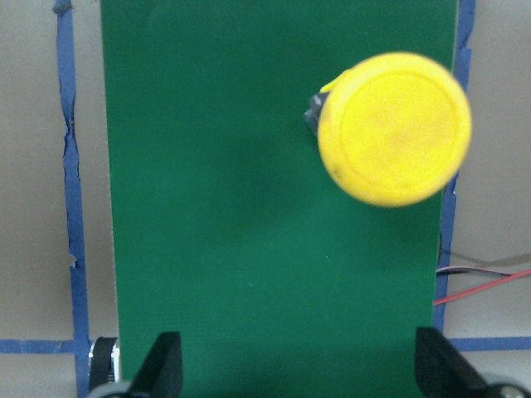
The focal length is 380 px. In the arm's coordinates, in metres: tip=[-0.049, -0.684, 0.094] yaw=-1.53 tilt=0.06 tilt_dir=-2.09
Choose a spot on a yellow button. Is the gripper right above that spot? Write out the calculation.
Yellow button: at (395, 120)
Spot straight below the gripper: (290, 318)
Error right in the image ≈ 0.034 m
Error up in the image ≈ 0.089 m
Image right, in the arm's axes = (cos(yaw), sin(yaw)) = (cos(-1.53), sin(-1.53)) = (0.041, -0.999)
Image up, in the arm's axes = (-sin(yaw), cos(yaw)) = (0.999, 0.041)
Move = error right × image right + error up × image up = 0.034 × (0.041, -0.999) + 0.089 × (0.999, 0.041) = (0.090, -0.030) m
New position = tip + move = (-0.049, -0.684) + (0.090, -0.030) = (0.041, -0.714) m
Distance to move = √(0.090² + (-0.030)²) = 0.095 m
Lined up (within 0.02 m)? 0.095 ≥ 0.02, so no
